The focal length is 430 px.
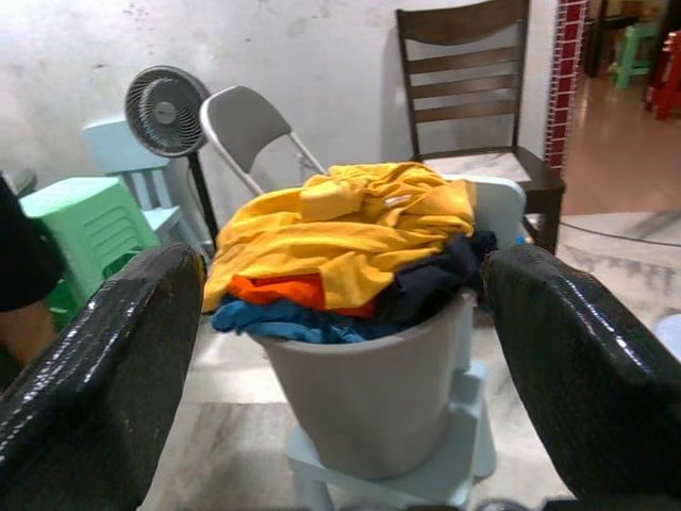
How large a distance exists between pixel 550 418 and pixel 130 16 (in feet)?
5.884

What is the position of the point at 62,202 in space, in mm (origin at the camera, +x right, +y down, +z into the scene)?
(-737, -132, 1157)

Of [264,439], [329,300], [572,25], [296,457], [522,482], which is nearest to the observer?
[329,300]

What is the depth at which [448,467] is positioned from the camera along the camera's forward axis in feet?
2.154

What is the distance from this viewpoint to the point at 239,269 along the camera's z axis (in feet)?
1.705

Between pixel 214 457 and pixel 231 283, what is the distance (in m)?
0.748

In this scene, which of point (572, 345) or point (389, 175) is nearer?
point (572, 345)

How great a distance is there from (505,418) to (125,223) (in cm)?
115.1

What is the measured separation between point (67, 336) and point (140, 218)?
1.376 meters

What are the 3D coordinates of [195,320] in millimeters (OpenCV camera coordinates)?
(-31, 15, 94)

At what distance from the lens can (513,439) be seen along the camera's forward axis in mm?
979

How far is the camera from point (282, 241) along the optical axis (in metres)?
0.521

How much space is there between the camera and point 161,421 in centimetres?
7.6

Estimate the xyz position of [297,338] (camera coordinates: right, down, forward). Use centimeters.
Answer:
(-4.7, 9.5, 48.5)

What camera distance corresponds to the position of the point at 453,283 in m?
0.477

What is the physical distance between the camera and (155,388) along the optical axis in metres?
0.074

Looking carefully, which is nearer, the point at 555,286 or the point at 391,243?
the point at 555,286

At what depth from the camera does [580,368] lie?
0.221ft

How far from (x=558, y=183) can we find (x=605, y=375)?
45.19 inches

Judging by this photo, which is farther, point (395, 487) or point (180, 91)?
point (180, 91)

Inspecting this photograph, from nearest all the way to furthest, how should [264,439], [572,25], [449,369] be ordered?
[449,369] → [264,439] → [572,25]

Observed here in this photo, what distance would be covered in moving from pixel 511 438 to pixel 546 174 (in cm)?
66.3

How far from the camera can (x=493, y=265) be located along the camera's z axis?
0.336 feet
